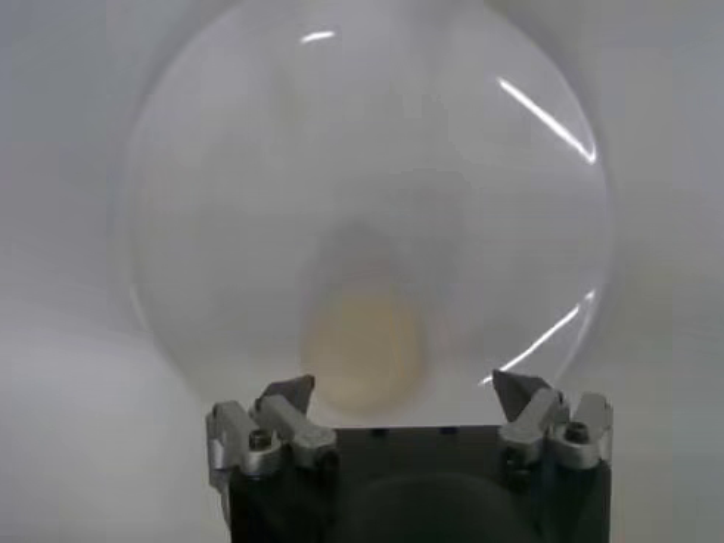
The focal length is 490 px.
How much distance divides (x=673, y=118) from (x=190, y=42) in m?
0.339

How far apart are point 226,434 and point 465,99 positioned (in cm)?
26.2

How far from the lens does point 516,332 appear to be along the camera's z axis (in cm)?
32.7

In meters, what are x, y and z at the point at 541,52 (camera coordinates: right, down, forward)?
(0.123, -0.149, 0.325)

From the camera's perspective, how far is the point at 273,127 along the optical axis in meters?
0.317

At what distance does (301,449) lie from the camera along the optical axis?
0.469ft

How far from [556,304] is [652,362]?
0.287ft

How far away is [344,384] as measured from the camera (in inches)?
12.43

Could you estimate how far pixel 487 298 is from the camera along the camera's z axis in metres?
0.326

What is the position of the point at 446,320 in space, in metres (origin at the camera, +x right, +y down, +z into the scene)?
(0.056, 0.033, 0.321)

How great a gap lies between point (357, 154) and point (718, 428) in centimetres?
33.3

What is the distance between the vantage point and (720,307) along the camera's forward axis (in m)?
0.344

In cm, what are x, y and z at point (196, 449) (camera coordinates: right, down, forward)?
(-10.3, 11.2, 31.3)

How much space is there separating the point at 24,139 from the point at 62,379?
0.149 metres

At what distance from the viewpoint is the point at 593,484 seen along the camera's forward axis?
13.3 cm

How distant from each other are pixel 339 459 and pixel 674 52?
382 mm

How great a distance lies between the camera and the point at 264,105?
0.316 m

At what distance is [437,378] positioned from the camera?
0.319m
